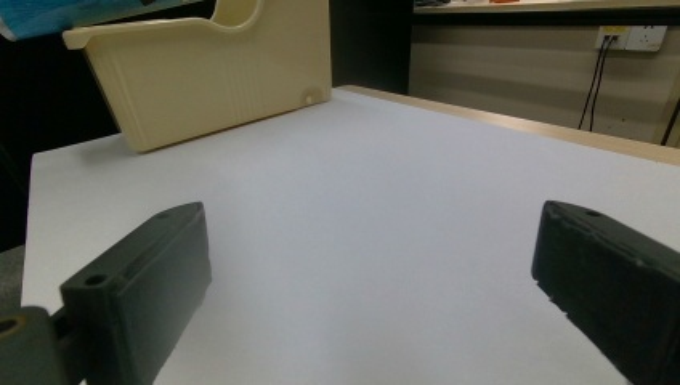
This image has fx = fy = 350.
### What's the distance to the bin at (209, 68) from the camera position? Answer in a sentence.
In this image, the depth of the bin at (209, 68) is roughly 18.3 inches.

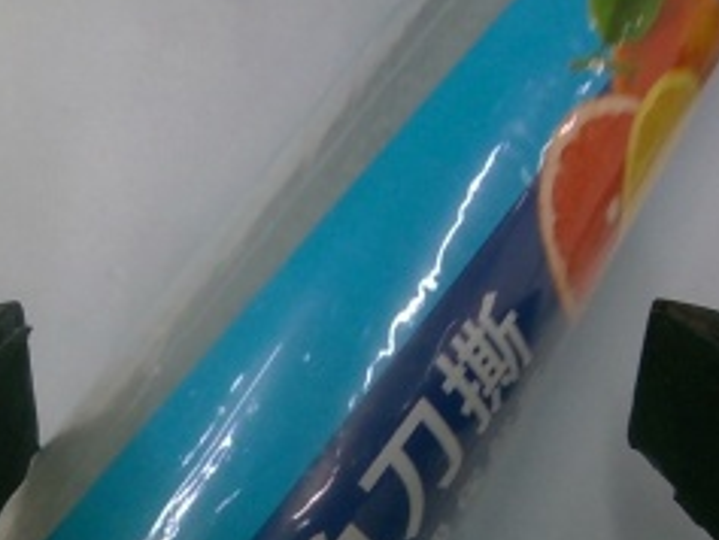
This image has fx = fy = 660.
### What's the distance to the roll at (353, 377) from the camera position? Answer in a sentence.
In this image, the depth of the roll at (353, 377) is roughly 3.3 inches.

